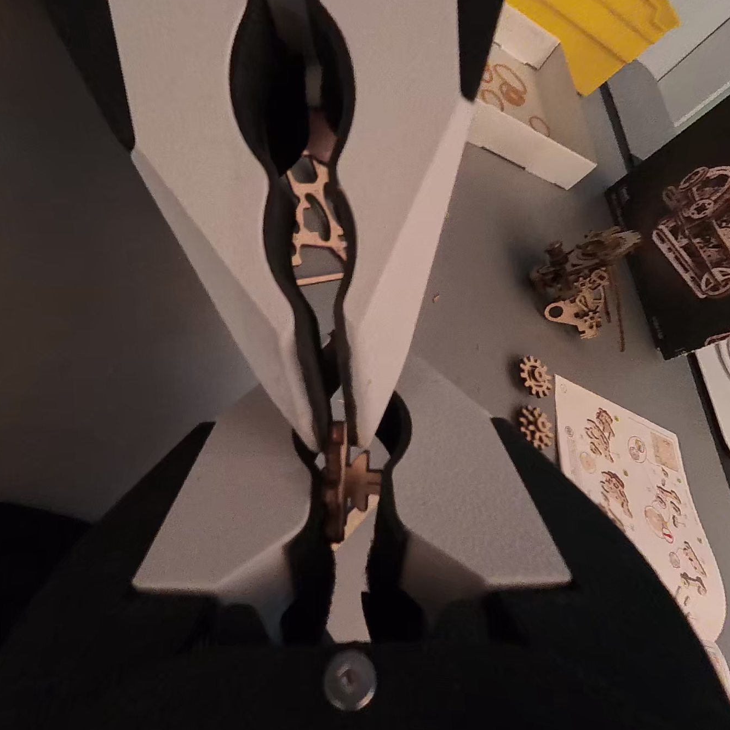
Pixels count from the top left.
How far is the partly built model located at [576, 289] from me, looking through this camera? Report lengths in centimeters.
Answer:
31.2 centimeters
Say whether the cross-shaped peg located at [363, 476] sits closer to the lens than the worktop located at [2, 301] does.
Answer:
yes
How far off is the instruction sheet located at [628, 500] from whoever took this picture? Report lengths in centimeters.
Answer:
30.5 centimeters
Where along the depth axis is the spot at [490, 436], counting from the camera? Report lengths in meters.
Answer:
0.091 meters
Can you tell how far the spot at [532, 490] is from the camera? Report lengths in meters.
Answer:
0.079 meters
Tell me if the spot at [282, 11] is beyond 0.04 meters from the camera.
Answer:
yes
